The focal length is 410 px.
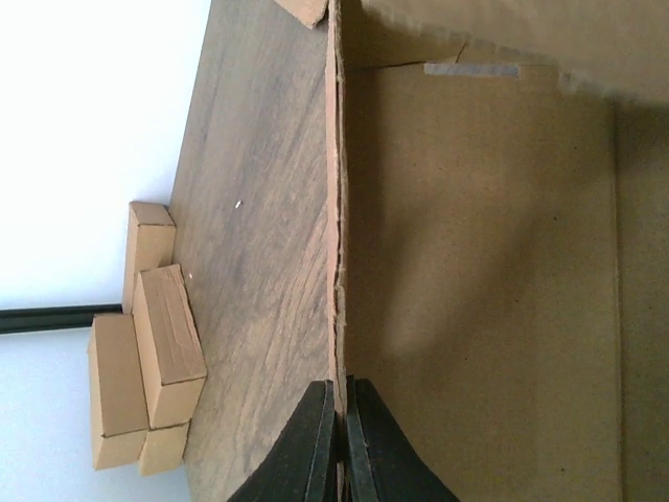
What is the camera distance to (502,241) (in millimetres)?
131

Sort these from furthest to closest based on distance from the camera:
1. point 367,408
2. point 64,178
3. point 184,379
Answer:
point 64,178
point 184,379
point 367,408

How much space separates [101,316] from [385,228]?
58.7cm

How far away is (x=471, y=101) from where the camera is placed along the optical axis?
129mm

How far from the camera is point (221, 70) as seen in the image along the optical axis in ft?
1.469

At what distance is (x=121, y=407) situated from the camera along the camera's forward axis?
1.647 ft

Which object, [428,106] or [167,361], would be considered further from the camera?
[167,361]

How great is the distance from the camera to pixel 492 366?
0.126 metres

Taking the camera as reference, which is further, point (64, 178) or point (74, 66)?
point (64, 178)

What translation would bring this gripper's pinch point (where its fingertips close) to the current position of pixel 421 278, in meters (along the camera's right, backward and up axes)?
(0.025, -0.030, 0.027)

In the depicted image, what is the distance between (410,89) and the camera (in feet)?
0.426

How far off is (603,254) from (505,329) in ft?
0.144

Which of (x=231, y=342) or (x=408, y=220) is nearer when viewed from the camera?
(x=408, y=220)

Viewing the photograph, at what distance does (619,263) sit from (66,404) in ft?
2.403

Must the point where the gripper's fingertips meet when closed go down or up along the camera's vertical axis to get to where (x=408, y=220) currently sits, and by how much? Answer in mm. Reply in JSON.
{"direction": "up", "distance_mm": 45}

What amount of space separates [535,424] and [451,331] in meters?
0.040

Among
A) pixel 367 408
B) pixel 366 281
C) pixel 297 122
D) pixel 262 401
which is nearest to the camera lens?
pixel 367 408

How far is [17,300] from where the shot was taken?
0.666 m

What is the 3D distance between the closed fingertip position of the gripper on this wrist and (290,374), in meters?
0.228

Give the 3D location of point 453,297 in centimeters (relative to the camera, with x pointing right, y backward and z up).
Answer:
(3.5, -12.5, -1.3)

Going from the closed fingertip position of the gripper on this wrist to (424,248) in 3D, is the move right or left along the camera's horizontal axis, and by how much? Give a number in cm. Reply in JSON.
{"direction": "right", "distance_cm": 2.6}

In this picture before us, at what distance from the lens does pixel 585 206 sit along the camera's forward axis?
0.137m

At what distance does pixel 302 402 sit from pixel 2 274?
2.447 feet

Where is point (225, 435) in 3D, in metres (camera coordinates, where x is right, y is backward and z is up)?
(-0.120, -0.429, -0.190)

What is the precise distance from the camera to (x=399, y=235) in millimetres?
125

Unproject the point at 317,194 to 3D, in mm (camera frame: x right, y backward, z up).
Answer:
(-15, -283, 42)

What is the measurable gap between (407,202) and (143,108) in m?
0.547
